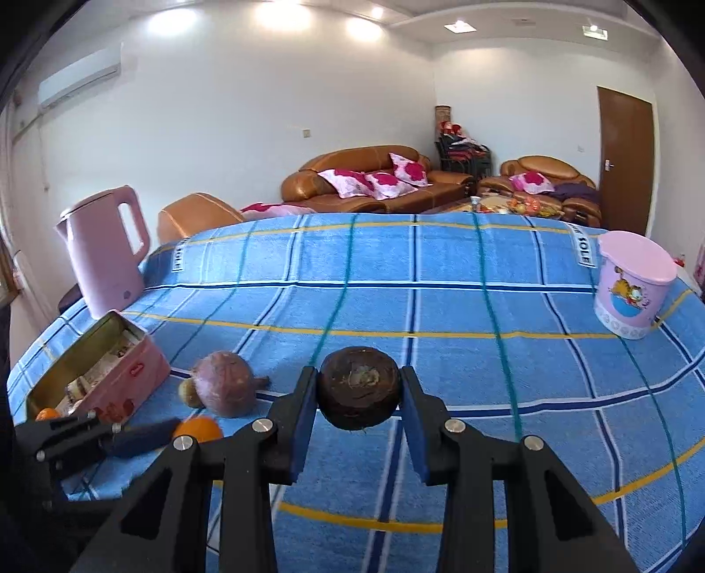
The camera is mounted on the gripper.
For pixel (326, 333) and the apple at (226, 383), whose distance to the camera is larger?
pixel (326, 333)
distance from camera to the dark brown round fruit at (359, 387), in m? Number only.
0.105
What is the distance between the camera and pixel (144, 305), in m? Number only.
0.350
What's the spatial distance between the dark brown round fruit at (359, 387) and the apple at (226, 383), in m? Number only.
0.103
